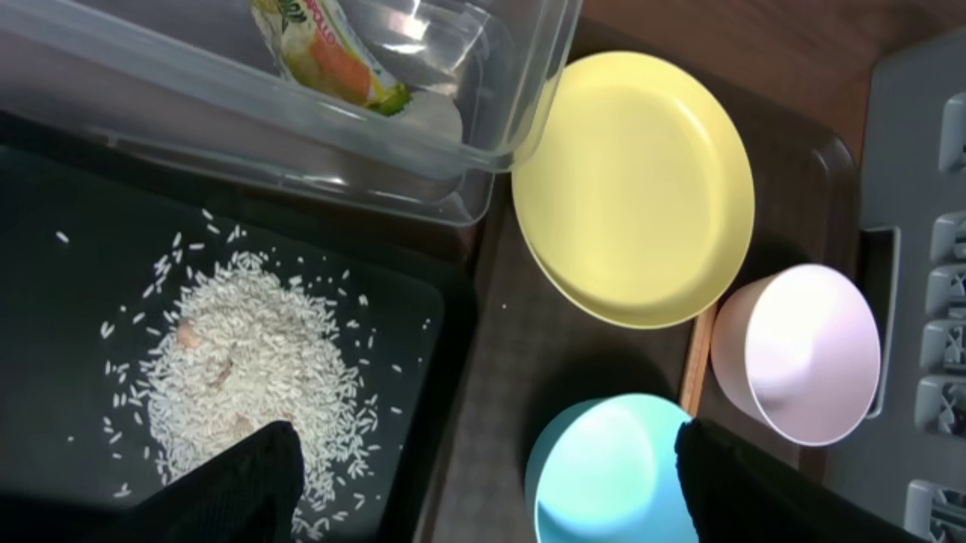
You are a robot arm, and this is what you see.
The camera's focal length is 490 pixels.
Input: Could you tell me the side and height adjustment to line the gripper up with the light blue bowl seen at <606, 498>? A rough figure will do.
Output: 8 centimetres to the right and 20 centimetres down, then it's aligned.
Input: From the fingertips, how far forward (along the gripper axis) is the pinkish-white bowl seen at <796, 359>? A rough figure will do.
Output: 23 centimetres or so.
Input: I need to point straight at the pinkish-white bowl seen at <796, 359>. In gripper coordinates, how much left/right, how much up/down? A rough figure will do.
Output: The alignment correction needed for the pinkish-white bowl seen at <796, 359> in the tool frame is 23 centimetres to the right and 15 centimetres down.
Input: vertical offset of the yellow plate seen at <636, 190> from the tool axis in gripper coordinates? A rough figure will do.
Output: In the gripper's own frame, the vertical correction needed to align with the yellow plate seen at <636, 190> is 3 centimetres down.
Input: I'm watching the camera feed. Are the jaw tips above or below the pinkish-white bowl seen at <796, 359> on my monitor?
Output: In the photo, the jaw tips are below the pinkish-white bowl seen at <796, 359>.
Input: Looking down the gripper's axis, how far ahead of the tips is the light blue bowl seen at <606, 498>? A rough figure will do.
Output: Roughly 15 centimetres.
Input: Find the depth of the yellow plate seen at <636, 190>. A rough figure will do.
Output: Maybe 34 centimetres.
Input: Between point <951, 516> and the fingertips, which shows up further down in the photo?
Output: Point <951, 516> is further down in the photo.
